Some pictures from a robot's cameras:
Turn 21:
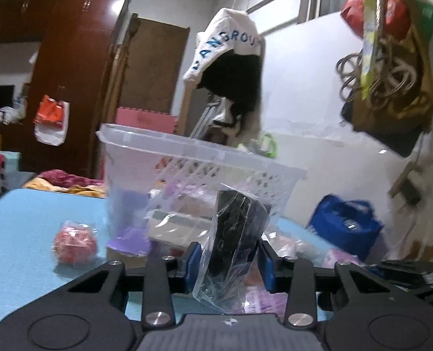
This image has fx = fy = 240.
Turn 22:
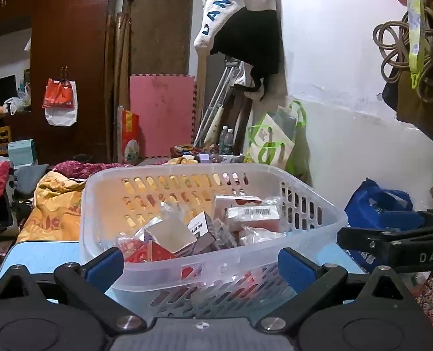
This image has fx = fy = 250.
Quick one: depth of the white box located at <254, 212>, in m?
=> about 0.3 metres
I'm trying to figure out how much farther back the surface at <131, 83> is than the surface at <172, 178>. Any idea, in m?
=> about 2.1 metres
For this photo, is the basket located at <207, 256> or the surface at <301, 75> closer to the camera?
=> the basket located at <207, 256>
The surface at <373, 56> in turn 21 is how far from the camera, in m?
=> about 0.5 metres
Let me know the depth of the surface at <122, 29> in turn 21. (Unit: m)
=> about 2.4 metres
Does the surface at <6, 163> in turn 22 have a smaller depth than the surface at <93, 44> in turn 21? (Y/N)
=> Y
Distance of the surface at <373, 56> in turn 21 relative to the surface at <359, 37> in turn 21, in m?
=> about 0.3 metres
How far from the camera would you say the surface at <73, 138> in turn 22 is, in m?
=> about 2.1 metres
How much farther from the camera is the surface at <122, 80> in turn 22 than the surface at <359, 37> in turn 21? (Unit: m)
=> 1.7 metres
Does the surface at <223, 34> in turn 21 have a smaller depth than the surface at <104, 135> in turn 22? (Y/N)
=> Y
